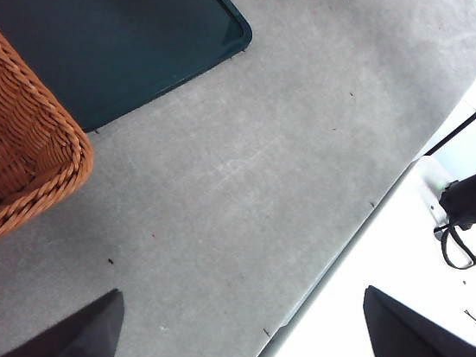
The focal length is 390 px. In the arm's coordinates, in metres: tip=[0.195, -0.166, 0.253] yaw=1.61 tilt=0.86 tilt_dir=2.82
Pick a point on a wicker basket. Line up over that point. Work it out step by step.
Wicker basket: pixel (26, 151)
Spot straight below the gripper: (138, 354)
Error right in the image ~ -0.109 m
Error up in the image ~ 0.148 m
Image right, in the arm's axes = (cos(yaw), sin(yaw)) = (cos(1.61), sin(1.61)) = (-0.039, 0.999)
Image up, in the arm's axes = (-sin(yaw), cos(yaw)) = (-0.999, -0.039)
Move = error right * image right + error up * image up = -0.109 * (-0.039, 0.999) + 0.148 * (-0.999, -0.039) = (-0.144, -0.115) m
Target = tip + move = (0.195, -0.166) + (-0.144, -0.115) = (0.051, -0.281) m
Length of the move = sqrt((-0.144)**2 + (-0.115)**2) = 0.184 m
Lined up before moving (within 0.02 m)? 0.184 >= 0.02, so no
